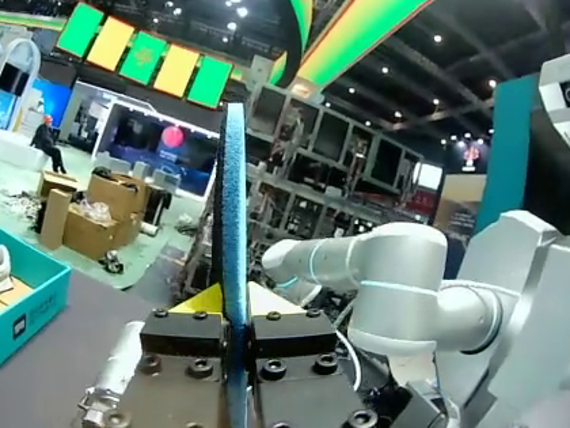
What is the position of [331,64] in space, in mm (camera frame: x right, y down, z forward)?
(1100, -3202, 5618)

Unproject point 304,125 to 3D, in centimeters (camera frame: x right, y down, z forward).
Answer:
(17.4, -73.3, 233.1)

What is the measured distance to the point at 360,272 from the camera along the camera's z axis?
40.4 cm

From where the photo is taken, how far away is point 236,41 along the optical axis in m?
6.50

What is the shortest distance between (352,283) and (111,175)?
3.26 meters

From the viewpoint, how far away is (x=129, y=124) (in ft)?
19.50

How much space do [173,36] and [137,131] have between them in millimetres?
2759

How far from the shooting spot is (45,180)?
2.68 metres

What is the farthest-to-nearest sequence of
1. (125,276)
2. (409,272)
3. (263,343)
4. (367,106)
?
(367,106) → (125,276) → (409,272) → (263,343)

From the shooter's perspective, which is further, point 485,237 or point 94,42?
point 94,42

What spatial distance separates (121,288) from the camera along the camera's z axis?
2.26 metres

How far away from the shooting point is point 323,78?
6.19 metres

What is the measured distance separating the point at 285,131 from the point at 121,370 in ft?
7.09

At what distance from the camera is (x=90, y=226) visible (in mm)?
2334

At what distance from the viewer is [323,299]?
2.82 metres

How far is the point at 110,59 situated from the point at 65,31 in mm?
1588

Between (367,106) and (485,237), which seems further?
(367,106)

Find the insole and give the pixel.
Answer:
(231,249)
